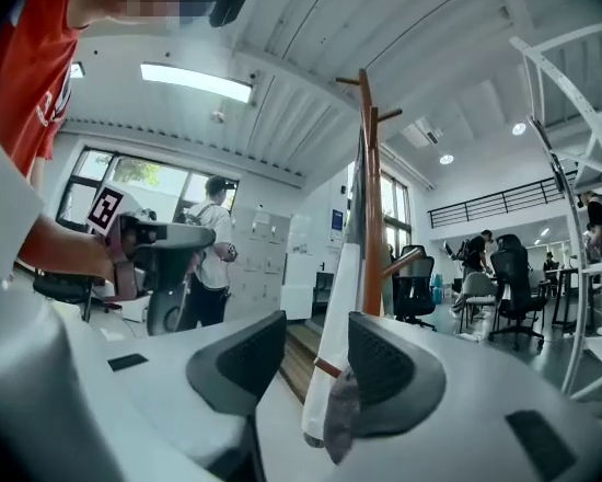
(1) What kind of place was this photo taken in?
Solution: It is a bright, high-ceilinged indoor workspace with office chairs, large windows and a railed upper level.
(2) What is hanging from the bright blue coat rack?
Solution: The rack is orange-brown, not blue; white and grey cloth hangs from it.
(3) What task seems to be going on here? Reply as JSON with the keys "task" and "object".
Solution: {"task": "handling cloth on a coat rack with a gripper", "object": "hanging white and grey cloth"}
(4) distance camera the white garment at pixel (335, 296)
Solution: approximately 0.31 m
(5) Which of the two, point (238, 155) or point (262, 76), is further from the camera?
Solution: point (238, 155)
